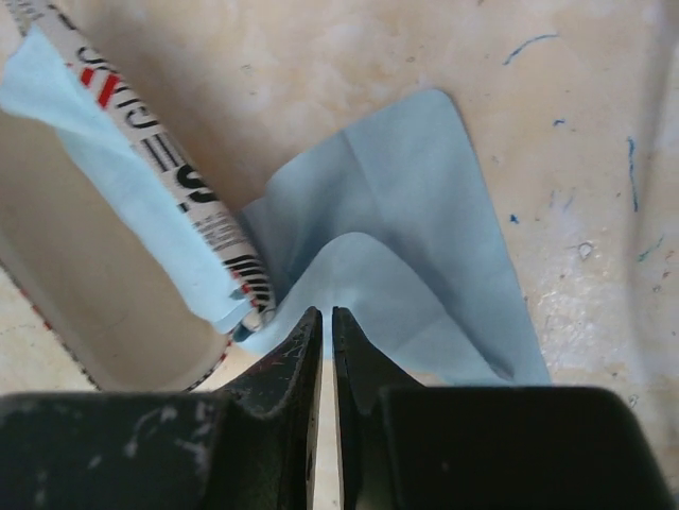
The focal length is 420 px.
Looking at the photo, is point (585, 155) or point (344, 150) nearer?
point (585, 155)

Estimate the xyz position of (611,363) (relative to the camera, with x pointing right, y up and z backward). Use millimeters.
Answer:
(97, -37, -146)

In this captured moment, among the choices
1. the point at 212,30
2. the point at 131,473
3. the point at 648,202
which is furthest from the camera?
the point at 212,30

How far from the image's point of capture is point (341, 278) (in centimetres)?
16.6

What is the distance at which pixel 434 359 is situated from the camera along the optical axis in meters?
0.161

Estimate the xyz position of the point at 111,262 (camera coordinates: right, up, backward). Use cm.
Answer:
(-10.6, -0.2, -19.2)

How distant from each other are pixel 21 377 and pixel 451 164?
0.904 feet

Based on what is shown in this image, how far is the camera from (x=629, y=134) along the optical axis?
0.440ft

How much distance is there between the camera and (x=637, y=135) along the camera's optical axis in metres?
0.134

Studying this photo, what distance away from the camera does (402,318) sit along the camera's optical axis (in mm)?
162

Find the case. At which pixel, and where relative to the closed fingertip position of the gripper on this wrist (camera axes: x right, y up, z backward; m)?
(180,181), offset (-0.048, 0.045, 0.015)

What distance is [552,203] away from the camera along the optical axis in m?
0.144

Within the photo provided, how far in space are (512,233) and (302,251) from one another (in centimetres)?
8.2

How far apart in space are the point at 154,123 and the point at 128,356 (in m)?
0.095

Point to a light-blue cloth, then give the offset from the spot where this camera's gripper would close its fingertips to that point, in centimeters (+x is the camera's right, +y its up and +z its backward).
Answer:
(424, 211), offset (3.6, 3.7, -0.6)

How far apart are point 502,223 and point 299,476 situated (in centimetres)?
11.6

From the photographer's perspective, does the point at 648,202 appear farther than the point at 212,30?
No

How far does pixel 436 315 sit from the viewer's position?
158mm

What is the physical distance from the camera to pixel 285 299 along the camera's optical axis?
165mm
